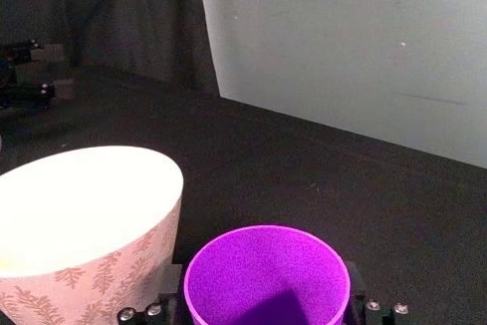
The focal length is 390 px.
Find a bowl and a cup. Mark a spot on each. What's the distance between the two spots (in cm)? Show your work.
Bowl: at (65, 275), depth ~ 17.4 cm
Cup: at (265, 292), depth ~ 16.6 cm
Offset across the image ~ 8.9 cm
Depth offset = 17.4 - 16.6 = 0.8 cm
Straight-line distance = sqrt(offset across the image**2 + depth offset**2) = sqrt(8.9**2 + 0.8**2) = 8.9 cm
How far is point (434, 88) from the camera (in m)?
0.659
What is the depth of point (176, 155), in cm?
44.7
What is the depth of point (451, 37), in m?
0.615
